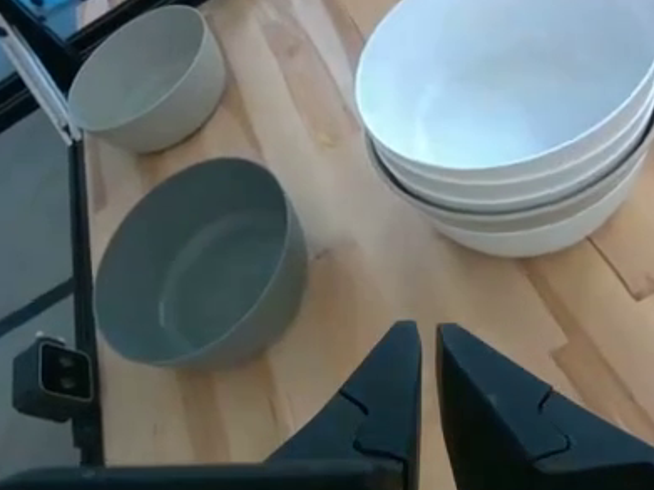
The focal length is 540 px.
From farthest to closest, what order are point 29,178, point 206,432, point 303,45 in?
point 29,178
point 303,45
point 206,432

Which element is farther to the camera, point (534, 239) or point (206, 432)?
point (206, 432)

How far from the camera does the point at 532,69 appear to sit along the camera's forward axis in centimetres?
31.0

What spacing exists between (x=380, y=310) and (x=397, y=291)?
17 millimetres

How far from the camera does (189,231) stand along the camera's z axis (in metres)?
0.455

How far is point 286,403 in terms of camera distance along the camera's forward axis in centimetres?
36.0

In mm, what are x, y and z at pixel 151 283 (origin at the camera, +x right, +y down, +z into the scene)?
(-135, 30, 441)

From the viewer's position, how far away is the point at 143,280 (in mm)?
437

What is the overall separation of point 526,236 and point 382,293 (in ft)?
0.375

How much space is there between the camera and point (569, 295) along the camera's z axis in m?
0.310

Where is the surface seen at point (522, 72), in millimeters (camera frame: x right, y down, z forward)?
(116, -102, 313)

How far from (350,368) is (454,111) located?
17.5 cm

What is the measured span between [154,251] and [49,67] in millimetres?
364

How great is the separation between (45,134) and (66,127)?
71 mm

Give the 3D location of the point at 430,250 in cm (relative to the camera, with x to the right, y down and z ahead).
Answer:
(7.1, 0.3, 36.7)

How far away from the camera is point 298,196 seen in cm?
44.7

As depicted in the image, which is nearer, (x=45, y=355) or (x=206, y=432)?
(x=206, y=432)

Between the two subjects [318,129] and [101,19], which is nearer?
[318,129]

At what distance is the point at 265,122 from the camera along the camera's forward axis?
1.674 ft

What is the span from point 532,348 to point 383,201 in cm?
15.7

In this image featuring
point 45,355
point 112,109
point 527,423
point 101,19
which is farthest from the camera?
point 101,19

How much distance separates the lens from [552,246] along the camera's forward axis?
11.74 inches

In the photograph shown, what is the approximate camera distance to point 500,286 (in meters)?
0.332
